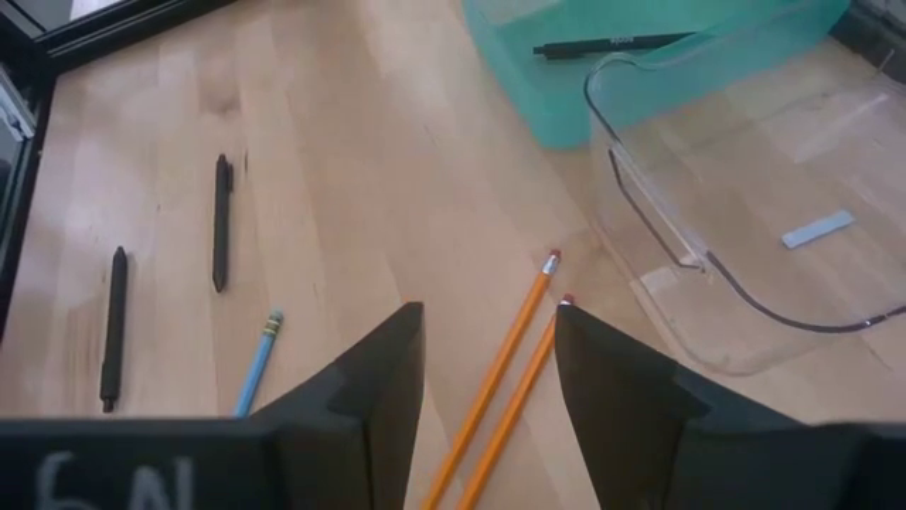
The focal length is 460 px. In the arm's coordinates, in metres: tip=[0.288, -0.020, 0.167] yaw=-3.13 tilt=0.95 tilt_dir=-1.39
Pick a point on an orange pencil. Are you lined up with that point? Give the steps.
Orange pencil: at (542, 281)
Spot straight below the gripper: (542, 454)
Offset right in the image ≈ 0.012 m
Offset up in the image ≈ 0.104 m
Image right, in the arm's axes = (cos(yaw), sin(yaw)) = (cos(-3.13), sin(-3.13)) = (-1.000, -0.012)
Image up, in the arm's axes = (-sin(yaw), cos(yaw)) = (0.012, -1.000)
Move = offset right * image right + offset up * image up = 0.012 * (-1.000, -0.012) + 0.104 * (0.012, -1.000) = (-0.011, -0.104) m
Target = tip + move = (0.288, -0.020) + (-0.011, -0.104) = (0.277, -0.124) m
Distance to move = sqrt((-0.011)^2 + (-0.104)^2) = 0.105 m
Lined up (within 0.02 m)? 0.105 >= 0.02, so no
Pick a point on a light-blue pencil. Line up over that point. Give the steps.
Light-blue pencil: at (269, 335)
Spot straight below the gripper: (542, 454)
Offset right in the image ≈ -0.179 m
Offset up in the image ≈ 0.083 m
Image right, in the arm's axes = (cos(yaw), sin(yaw)) = (cos(-3.13), sin(-3.13)) = (-1.000, -0.012)
Image up, in the arm's axes = (-sin(yaw), cos(yaw)) = (0.012, -1.000)
Move = offset right * image right + offset up * image up = -0.179 * (-1.000, -0.012) + 0.083 * (0.012, -1.000) = (0.180, -0.081) m
Target = tip + move = (0.288, -0.020) + (0.180, -0.081) = (0.468, -0.101) m
Distance to move = sqrt(0.180^2 + (-0.081)^2) = 0.197 m
Lined up to begin with (within 0.02 m)? 0.197 >= 0.02, so no
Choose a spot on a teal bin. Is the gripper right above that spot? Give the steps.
Teal bin: at (514, 26)
Spot straight below the gripper: (542, 454)
Offset right in the image ≈ 0.015 m, ignoring height (the point only appears left of the landing spot because of the viewpoint)
Offset up in the image ≈ 0.374 m
Image right, in the arm's axes = (cos(yaw), sin(yaw)) = (cos(-3.13), sin(-3.13)) = (-1.000, -0.012)
Image up, in the arm's axes = (-sin(yaw), cos(yaw)) = (0.012, -1.000)
Move = offset right * image right + offset up * image up = 0.015 * (-1.000, -0.012) + 0.374 * (0.012, -1.000) = (-0.011, -0.374) m
Target = tip + move = (0.288, -0.020) + (-0.011, -0.374) = (0.277, -0.394) m
Distance to move = sqrt((-0.011)^2 + (-0.374)^2) = 0.374 m
Lined up (within 0.02 m)? 0.374 >= 0.02, so no
